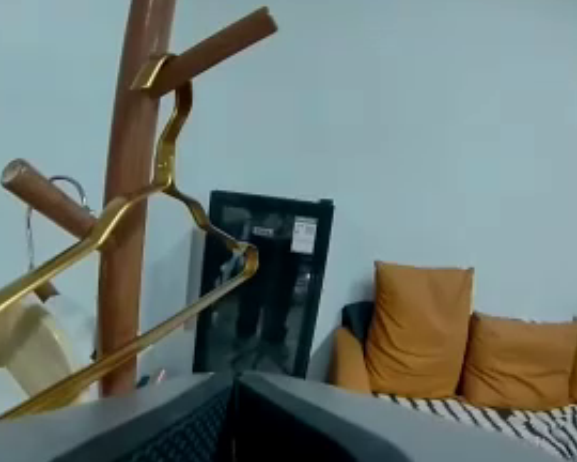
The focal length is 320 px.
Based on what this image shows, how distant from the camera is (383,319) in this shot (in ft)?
3.992

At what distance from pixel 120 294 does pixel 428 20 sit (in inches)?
62.02

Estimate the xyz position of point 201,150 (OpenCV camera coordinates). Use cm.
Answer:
(-37.8, -35.7, 136.2)

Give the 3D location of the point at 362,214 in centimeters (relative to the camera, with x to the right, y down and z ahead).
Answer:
(30.2, -6.5, 132.4)

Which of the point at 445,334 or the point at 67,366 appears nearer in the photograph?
the point at 67,366

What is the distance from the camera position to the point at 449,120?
4.119 ft

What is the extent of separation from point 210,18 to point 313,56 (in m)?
0.531

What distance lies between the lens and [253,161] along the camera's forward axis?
134.7 cm

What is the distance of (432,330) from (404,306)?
14.4 centimetres

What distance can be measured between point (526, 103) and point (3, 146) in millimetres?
1817

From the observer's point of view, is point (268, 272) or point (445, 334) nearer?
point (268, 272)

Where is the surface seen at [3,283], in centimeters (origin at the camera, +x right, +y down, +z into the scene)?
(-64.3, 12.8, 56.1)

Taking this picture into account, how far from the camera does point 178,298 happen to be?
4.537 feet

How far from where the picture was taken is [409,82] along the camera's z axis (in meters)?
1.258

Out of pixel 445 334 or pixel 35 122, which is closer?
pixel 35 122

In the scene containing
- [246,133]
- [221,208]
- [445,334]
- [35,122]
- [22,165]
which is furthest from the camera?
[246,133]

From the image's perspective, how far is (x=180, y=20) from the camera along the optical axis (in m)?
1.227

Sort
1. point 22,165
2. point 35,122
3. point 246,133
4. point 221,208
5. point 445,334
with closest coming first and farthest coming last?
1. point 22,165
2. point 35,122
3. point 221,208
4. point 445,334
5. point 246,133

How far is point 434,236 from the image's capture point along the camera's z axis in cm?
129.8

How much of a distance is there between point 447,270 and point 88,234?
132.3cm

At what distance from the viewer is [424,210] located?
129.6 centimetres

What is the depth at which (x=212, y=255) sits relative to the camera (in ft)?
3.287

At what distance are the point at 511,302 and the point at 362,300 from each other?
25.78 inches
